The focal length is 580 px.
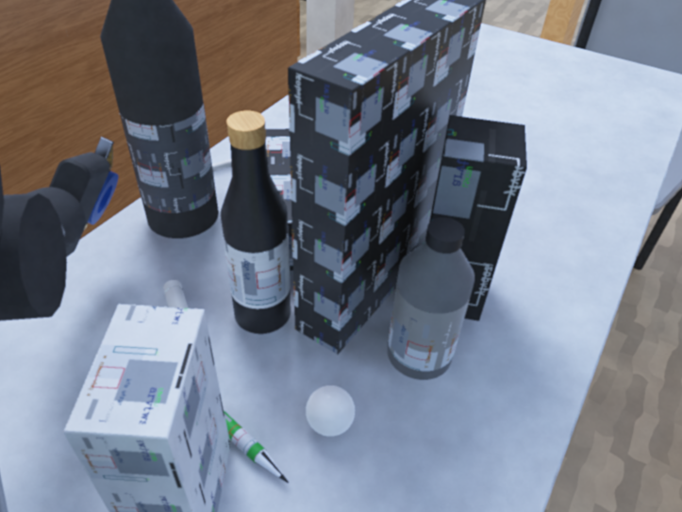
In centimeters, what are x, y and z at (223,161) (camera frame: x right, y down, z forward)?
(-16.2, -12.9, 79.2)

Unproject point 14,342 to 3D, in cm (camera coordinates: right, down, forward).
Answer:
(-32.5, 8.6, 57.5)

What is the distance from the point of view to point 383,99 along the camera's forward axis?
1.384 feet

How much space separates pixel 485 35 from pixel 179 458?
1048 millimetres

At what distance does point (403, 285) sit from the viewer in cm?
49.7

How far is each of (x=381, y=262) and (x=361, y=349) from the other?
0.09 meters

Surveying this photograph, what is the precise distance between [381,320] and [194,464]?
281mm

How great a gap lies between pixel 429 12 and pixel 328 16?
5.947 ft

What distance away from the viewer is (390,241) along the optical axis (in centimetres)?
56.6

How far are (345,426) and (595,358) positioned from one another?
0.27 metres

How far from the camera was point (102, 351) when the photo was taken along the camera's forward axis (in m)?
0.35

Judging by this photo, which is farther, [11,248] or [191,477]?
[191,477]

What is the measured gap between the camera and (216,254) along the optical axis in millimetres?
676

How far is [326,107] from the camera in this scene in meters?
0.40

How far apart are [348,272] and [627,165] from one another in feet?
1.77

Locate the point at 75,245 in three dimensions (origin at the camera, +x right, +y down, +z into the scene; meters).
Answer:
(-0.248, -0.010, 0.540)

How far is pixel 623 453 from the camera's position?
1322mm

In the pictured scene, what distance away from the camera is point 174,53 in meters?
0.55

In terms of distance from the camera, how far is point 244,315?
579 mm
